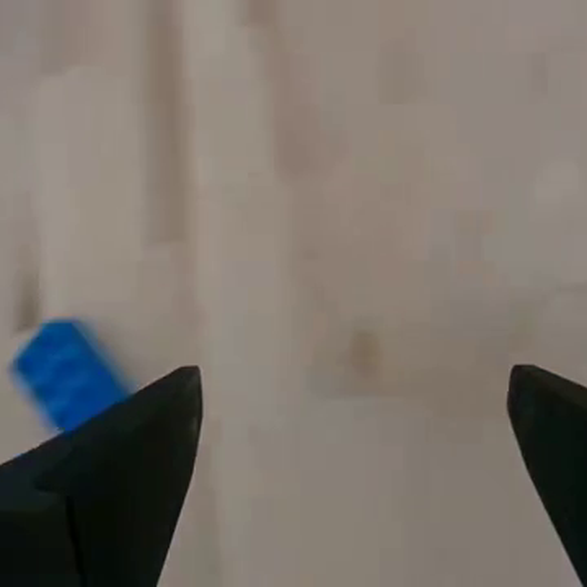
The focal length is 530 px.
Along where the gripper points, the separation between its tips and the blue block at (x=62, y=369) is 12.1 centimeters.
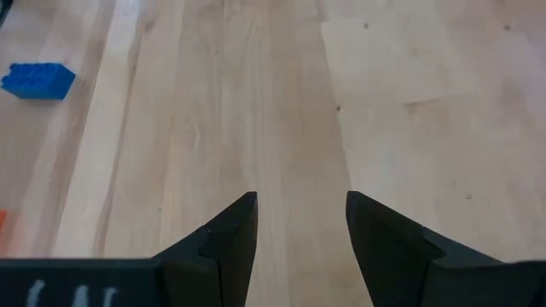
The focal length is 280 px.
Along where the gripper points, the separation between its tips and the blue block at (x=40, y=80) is 18.4 centimeters.
